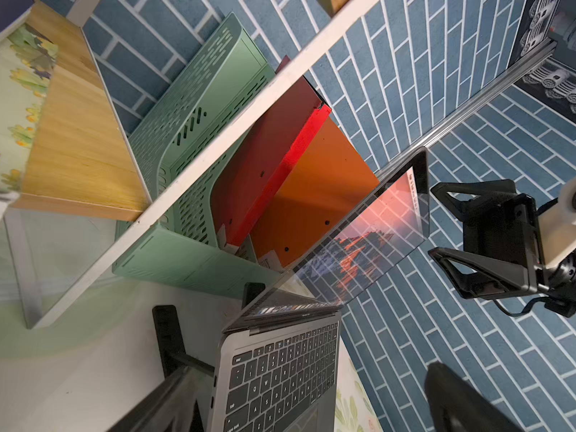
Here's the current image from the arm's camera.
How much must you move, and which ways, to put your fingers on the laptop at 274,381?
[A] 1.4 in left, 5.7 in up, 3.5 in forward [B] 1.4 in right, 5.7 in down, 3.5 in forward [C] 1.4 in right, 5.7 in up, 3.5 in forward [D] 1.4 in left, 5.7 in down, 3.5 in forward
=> D
